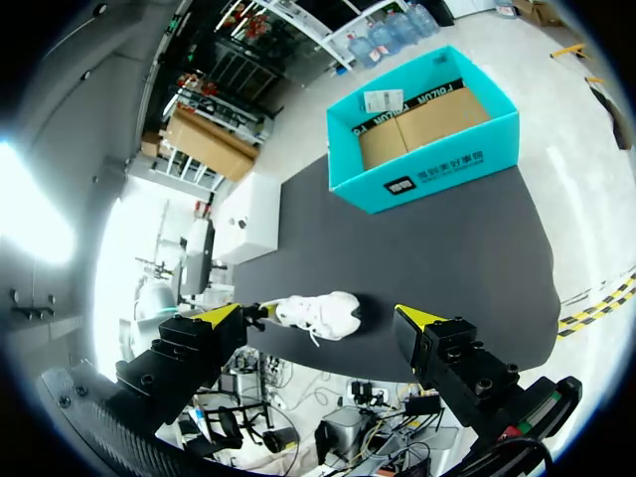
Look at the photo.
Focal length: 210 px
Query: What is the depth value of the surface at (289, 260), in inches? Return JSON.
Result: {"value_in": 28.5}
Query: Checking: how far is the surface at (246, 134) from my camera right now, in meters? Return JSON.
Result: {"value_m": 3.188}
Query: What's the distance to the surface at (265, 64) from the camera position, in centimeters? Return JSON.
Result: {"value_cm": 292.4}
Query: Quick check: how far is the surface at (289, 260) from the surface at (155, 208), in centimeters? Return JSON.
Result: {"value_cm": 465.9}
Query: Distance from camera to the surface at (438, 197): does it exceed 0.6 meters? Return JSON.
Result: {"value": false}
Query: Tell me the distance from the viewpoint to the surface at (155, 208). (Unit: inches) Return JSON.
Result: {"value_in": 144.2}
